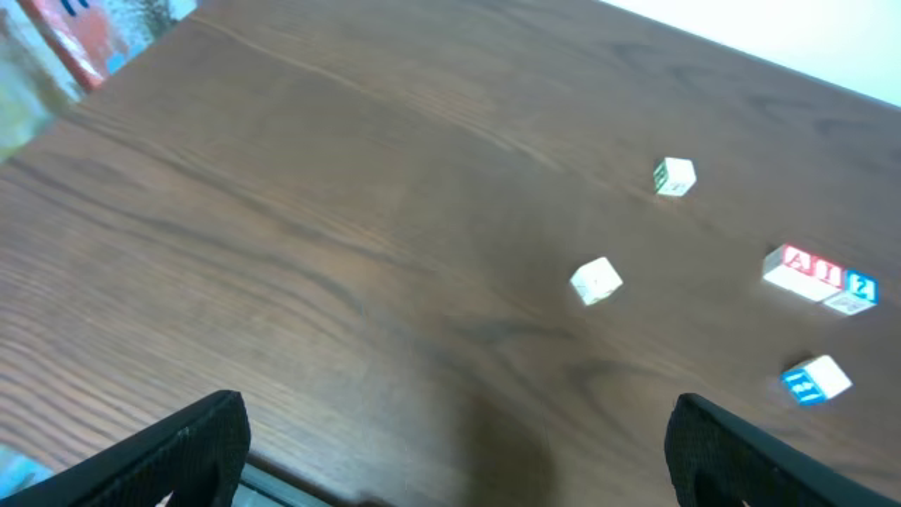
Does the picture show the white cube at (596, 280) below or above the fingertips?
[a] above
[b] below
a
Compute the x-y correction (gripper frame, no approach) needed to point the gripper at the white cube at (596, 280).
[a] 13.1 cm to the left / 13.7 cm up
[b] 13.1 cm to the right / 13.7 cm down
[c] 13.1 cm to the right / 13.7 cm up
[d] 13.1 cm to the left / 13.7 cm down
b
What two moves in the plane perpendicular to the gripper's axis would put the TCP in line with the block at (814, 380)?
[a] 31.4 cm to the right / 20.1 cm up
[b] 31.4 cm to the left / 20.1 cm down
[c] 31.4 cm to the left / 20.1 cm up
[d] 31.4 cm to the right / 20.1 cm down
d
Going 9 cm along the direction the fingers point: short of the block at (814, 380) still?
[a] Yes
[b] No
a
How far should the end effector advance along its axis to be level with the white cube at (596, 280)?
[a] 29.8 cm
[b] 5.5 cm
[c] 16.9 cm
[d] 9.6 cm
a
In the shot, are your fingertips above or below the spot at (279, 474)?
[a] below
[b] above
b
